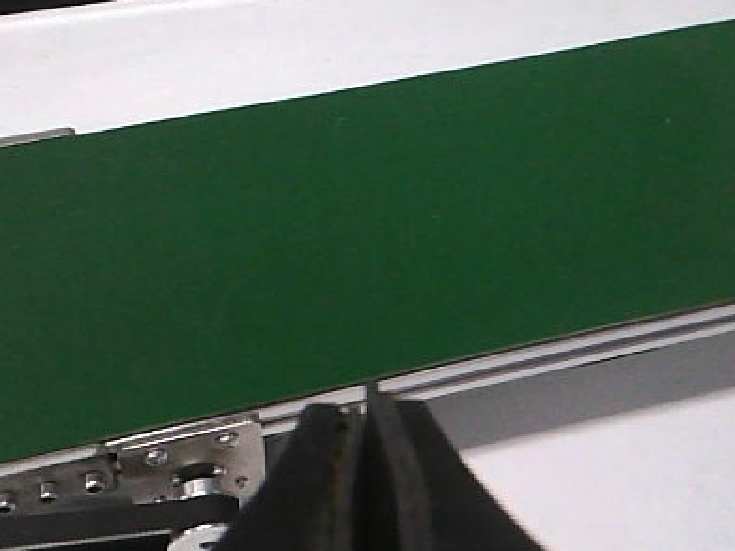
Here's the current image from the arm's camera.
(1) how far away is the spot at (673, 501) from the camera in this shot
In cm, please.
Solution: about 37.0 cm
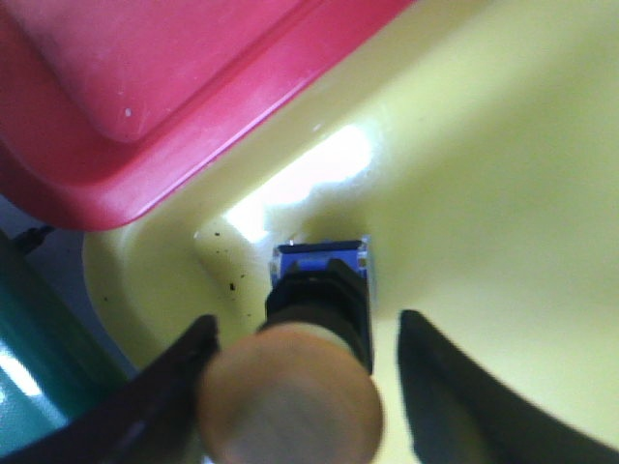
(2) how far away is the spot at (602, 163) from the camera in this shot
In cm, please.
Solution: about 14.3 cm
